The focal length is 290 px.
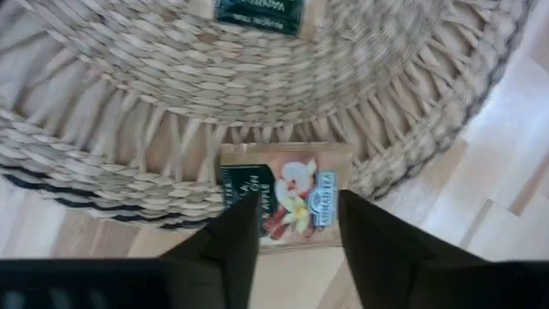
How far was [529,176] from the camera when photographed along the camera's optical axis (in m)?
0.232

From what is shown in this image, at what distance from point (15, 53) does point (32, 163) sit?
0.049 meters

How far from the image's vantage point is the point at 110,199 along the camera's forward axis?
0.146 m

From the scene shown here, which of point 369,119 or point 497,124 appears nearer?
point 369,119

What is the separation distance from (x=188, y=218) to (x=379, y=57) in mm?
144

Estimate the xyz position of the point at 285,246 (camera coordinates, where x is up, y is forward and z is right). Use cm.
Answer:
(-5.9, 18.3, 0.7)

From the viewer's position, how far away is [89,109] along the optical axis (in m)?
0.135

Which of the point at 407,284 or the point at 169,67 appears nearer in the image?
the point at 407,284

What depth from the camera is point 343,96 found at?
0.554 ft

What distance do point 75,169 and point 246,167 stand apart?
84 mm

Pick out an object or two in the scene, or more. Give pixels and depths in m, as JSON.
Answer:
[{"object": "pale tea sachet", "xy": [285, 182], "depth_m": 0.170}]

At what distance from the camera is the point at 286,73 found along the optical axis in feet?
0.511

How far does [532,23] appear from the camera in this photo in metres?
0.195

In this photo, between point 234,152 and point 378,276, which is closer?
point 378,276

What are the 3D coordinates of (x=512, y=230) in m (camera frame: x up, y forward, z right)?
(-0.065, 0.243, 0.204)

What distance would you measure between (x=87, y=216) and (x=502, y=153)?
28.3cm

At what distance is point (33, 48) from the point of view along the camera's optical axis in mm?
123

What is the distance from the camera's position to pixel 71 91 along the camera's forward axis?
0.429 feet
